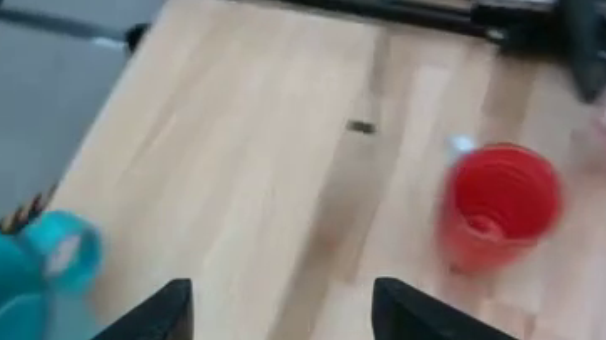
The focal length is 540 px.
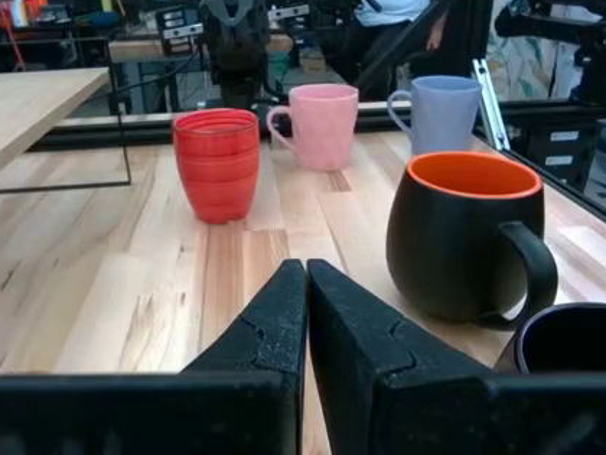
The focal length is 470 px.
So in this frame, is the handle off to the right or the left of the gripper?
right
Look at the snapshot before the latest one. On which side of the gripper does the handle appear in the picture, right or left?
left
